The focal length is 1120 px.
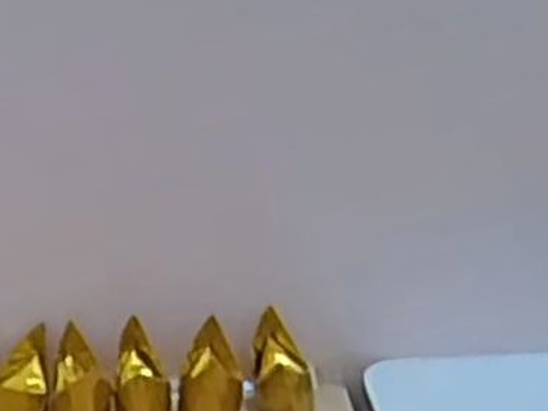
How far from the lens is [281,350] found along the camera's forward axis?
60.2 centimetres

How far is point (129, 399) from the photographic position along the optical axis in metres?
0.576

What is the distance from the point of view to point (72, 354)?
59.3cm

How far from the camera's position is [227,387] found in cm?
58.2

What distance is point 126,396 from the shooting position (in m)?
0.576

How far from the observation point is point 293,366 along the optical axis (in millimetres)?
595

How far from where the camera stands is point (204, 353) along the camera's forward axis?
59.9 centimetres

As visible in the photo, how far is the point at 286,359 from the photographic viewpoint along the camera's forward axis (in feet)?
1.966
